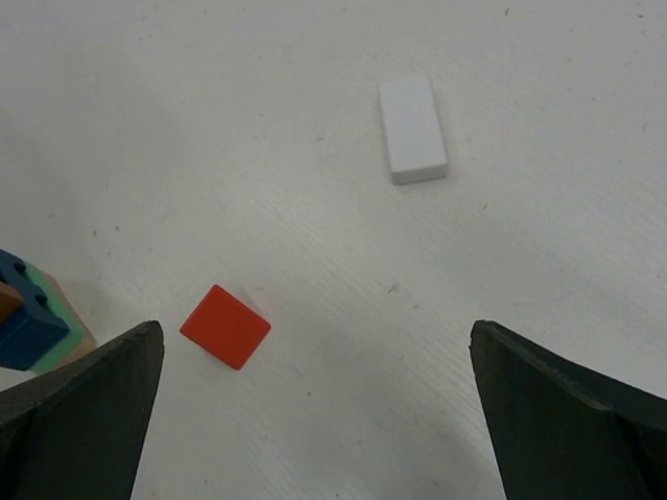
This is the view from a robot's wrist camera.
<question>how far away is the red square block from the camera in this shot</question>
<answer>about 257 mm</answer>
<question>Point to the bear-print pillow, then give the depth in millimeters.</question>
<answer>not in frame</answer>
<question>Which is farther away in this picture, the point at (5, 39) or the point at (74, 168)?</question>
<answer>the point at (5, 39)</answer>
